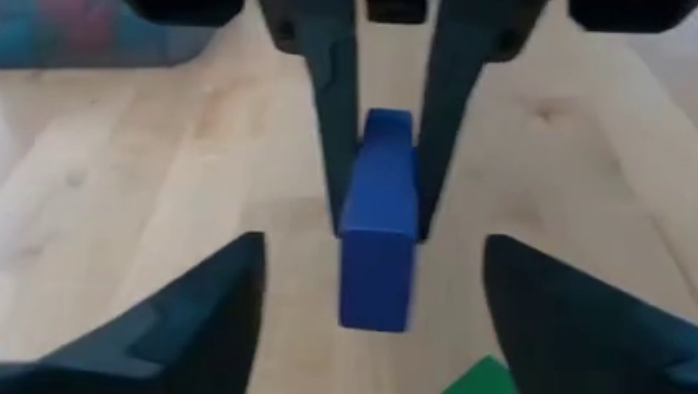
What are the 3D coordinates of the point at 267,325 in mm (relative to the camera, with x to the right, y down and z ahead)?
(-33, 51, 214)

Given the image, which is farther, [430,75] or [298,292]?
[298,292]

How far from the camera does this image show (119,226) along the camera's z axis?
0.259 meters

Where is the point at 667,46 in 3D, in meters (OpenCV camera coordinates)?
(0.206, -0.097, 0.347)

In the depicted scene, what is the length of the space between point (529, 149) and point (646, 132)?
0.209 feet

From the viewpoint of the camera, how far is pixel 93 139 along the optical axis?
31.5 centimetres

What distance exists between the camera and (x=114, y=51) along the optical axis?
14.56 inches

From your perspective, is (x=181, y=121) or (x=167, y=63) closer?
(x=181, y=121)

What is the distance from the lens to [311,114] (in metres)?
0.318

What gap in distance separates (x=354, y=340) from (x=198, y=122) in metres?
0.177

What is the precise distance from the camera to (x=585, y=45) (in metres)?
0.356

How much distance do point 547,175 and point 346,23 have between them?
0.542ft

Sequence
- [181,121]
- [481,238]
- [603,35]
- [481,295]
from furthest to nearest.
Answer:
1. [603,35]
2. [181,121]
3. [481,238]
4. [481,295]

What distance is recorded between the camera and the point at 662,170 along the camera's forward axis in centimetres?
26.4

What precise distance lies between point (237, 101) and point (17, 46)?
0.183 meters

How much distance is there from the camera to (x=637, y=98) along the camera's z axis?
0.308 metres

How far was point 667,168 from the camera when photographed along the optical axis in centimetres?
26.4

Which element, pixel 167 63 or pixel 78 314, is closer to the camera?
pixel 78 314

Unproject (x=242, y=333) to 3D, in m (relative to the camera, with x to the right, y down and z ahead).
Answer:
(-0.017, 0.022, 0.085)

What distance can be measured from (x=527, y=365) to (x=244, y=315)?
0.047 meters

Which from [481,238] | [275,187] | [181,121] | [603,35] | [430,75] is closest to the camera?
[430,75]

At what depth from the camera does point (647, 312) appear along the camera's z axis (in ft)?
0.243

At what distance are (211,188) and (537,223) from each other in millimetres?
160
